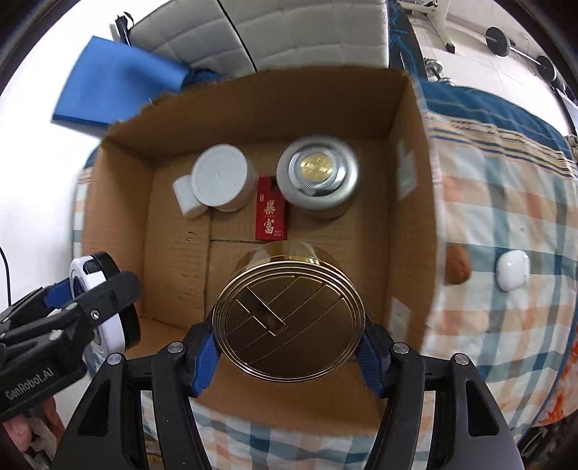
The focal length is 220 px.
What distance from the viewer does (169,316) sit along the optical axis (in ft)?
0.859

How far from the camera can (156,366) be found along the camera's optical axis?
0.062 metres

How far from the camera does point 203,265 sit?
250 millimetres

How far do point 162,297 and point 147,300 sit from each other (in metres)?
0.034

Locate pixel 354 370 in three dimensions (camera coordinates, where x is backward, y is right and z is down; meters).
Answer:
(-0.185, 0.066, 0.121)

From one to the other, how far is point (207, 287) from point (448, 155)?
31.6 cm

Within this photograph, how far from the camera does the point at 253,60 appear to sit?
1.529 ft

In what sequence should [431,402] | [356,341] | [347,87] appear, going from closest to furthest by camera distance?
[356,341] → [347,87] → [431,402]

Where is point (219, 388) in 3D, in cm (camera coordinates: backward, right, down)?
(-14.9, -5.5, 11.7)

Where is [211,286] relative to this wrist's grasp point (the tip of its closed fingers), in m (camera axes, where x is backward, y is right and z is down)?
(-0.119, -0.090, 0.012)

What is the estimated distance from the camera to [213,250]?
0.250 metres

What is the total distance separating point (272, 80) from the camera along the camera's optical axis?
0.442ft

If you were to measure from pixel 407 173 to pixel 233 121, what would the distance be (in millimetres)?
168

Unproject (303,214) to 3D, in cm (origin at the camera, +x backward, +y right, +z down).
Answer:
(-22.2, 1.7, -3.1)

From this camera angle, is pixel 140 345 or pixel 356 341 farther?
pixel 140 345

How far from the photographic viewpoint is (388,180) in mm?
200

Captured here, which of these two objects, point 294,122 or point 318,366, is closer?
point 318,366

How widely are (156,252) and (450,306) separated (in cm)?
36.6

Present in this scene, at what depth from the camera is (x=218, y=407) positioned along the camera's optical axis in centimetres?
12.6

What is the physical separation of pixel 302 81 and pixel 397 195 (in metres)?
0.124

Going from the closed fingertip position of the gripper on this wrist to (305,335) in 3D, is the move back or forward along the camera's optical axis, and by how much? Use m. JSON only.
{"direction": "back", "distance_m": 0.037}

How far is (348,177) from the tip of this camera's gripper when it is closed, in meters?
0.105

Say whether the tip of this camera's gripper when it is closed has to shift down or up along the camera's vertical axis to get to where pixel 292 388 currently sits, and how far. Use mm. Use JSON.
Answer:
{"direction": "down", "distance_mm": 82}

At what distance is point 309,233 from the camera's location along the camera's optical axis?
220mm

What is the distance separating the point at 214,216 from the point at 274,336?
19.3 cm

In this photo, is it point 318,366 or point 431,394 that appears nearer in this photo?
point 318,366

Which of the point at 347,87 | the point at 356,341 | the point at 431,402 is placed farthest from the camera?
the point at 431,402
